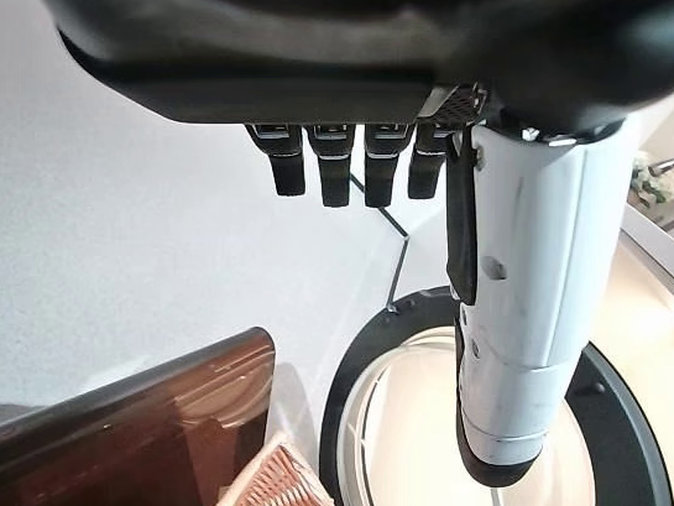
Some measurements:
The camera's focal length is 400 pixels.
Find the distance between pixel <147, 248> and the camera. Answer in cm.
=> 83.0 cm
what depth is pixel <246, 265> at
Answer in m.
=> 1.005 m
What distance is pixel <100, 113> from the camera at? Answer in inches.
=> 36.7 in
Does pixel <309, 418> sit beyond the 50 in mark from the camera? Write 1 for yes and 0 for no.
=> 0
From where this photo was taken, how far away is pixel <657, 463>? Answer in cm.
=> 34.4 cm
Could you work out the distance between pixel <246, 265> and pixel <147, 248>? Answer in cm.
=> 23.9 cm
